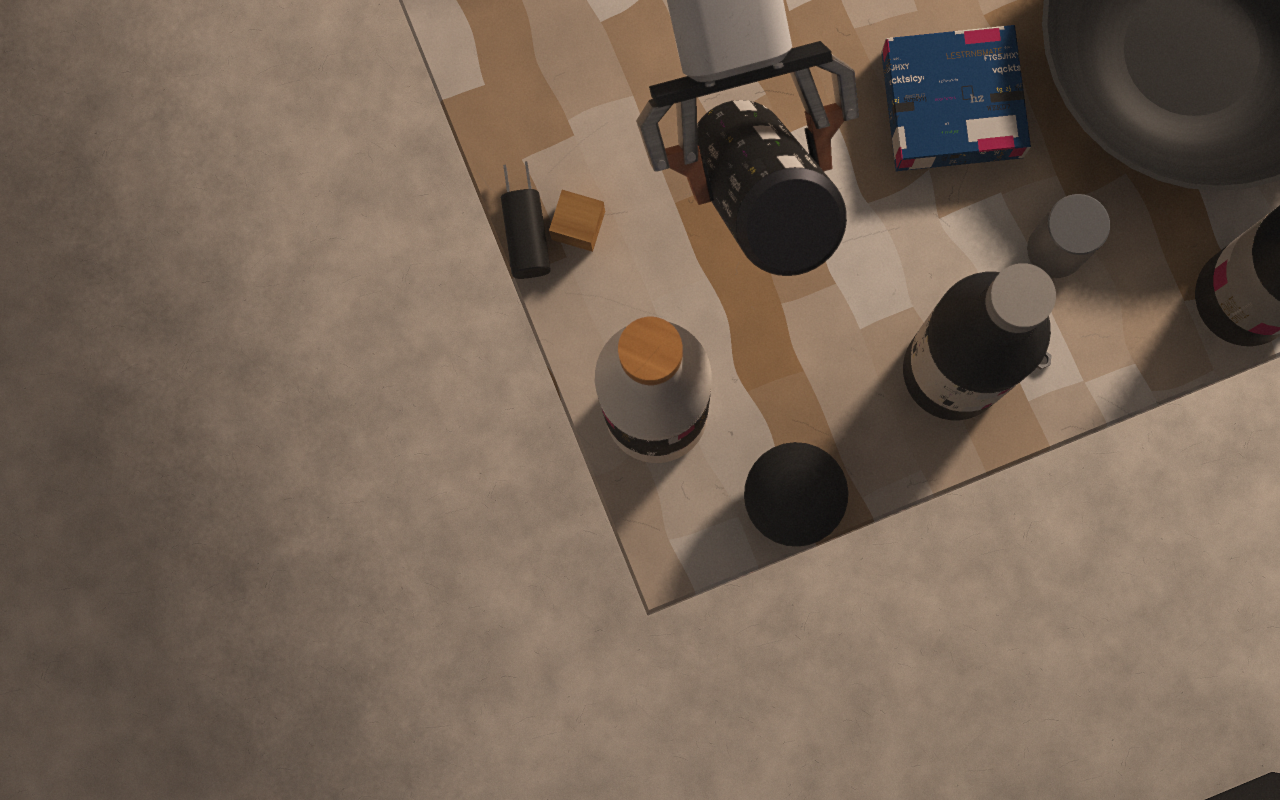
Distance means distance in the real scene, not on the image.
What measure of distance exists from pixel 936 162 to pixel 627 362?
0.318m

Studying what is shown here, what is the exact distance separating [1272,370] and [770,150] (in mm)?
1211

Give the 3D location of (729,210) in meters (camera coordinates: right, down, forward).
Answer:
(0.042, -0.090, 0.923)

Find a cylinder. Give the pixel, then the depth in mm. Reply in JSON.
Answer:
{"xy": [1068, 235], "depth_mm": 1075}

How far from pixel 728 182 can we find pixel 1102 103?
314 mm

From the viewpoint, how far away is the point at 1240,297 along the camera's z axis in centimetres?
105.9

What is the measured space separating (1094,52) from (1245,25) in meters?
0.092

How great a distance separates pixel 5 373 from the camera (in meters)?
2.015

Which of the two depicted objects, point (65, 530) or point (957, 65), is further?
point (65, 530)

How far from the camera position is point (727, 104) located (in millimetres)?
1012

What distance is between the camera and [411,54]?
2052 mm

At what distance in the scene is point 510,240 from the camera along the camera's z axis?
112.5 cm

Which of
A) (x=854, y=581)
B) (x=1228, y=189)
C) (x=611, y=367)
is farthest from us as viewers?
(x=854, y=581)

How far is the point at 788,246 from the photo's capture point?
2.995 ft

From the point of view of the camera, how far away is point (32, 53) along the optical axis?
206.1cm

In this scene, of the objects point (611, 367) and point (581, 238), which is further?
point (581, 238)

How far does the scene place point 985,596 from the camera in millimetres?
1963

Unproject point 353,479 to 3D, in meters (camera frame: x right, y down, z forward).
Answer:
(-0.293, 0.081, 1.993)

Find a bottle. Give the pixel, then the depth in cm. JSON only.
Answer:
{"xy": [980, 341], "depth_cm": 96.0}
